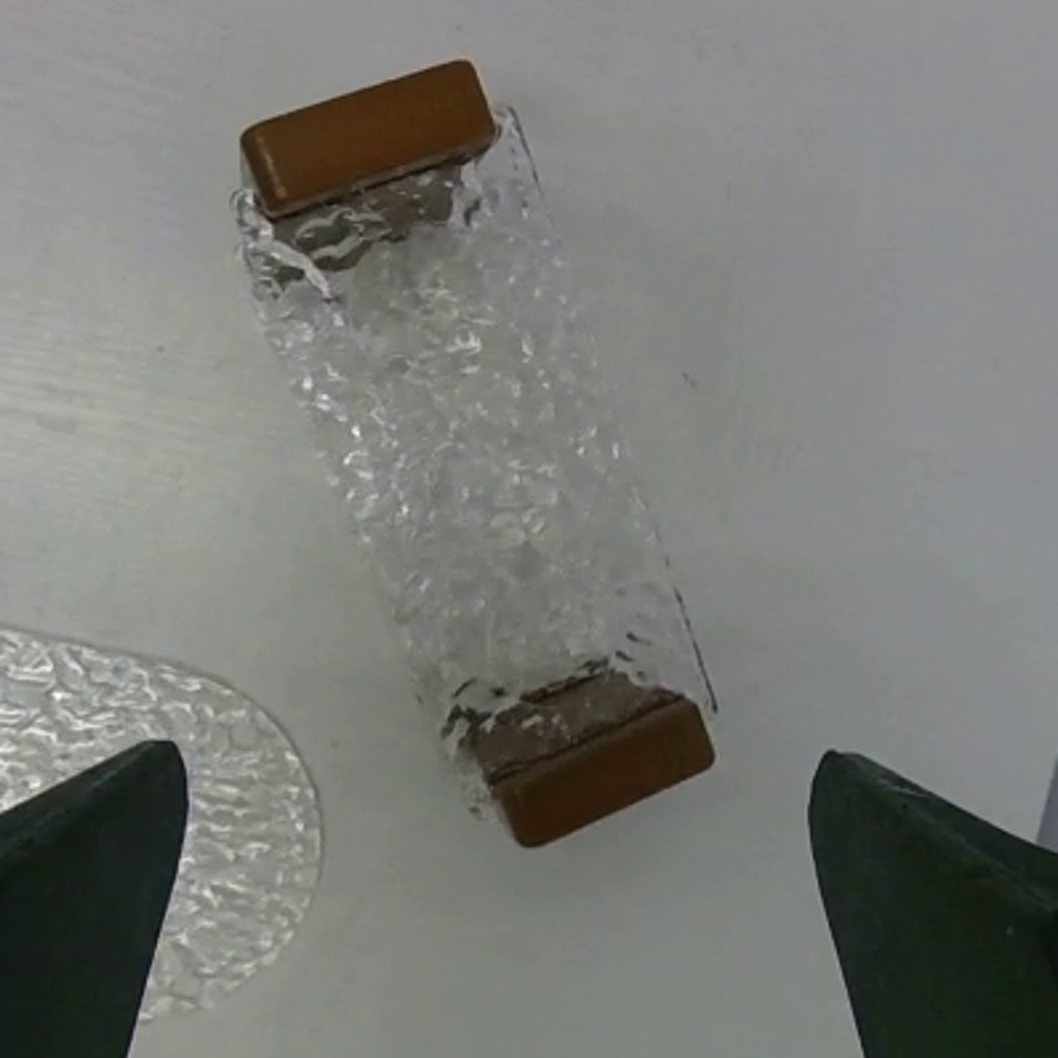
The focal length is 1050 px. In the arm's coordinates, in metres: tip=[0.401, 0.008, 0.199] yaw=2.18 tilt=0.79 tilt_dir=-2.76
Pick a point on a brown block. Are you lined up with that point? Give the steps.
Brown block: pixel (321, 153)
Where the gripper would land, going straight down: (368, 631)
Gap right in the image ≈ -0.018 m
Gap up in the image ≈ 0.120 m
Image right, in the arm's axes = (cos(yaw), sin(yaw)) = (cos(2.18), sin(2.18)) = (-0.572, 0.820)
Image up, in the arm's axes = (-sin(yaw), cos(yaw)) = (-0.820, -0.572)
Move = gap right × image right + gap up × image up = -0.018 × (-0.572, 0.820) + 0.120 × (-0.820, -0.572) = (-0.088, -0.083) m
New position = tip + move = (0.401, 0.008) + (-0.088, -0.083) = (0.313, -0.075) m
Length of the move = √((-0.088)² + (-0.083)²) = 0.121 m
Lined up (within 0.02 m)? 0.121 ≥ 0.02, so no
